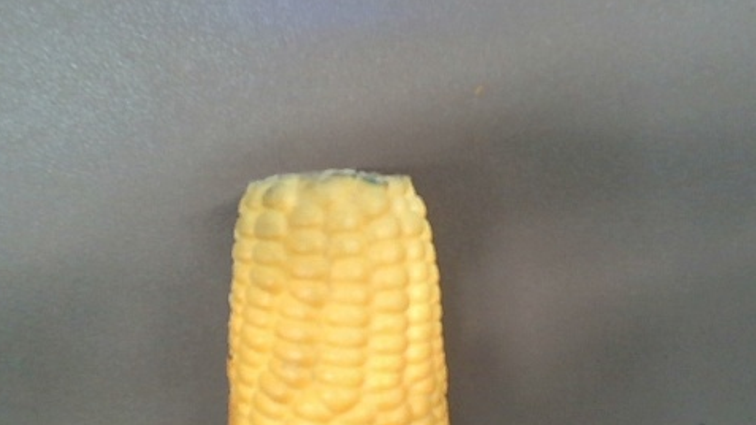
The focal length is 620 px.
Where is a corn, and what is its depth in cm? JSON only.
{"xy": [336, 351], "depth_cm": 11.3}
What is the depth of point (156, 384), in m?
0.155
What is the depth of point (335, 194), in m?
0.113
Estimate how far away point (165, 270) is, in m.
0.147
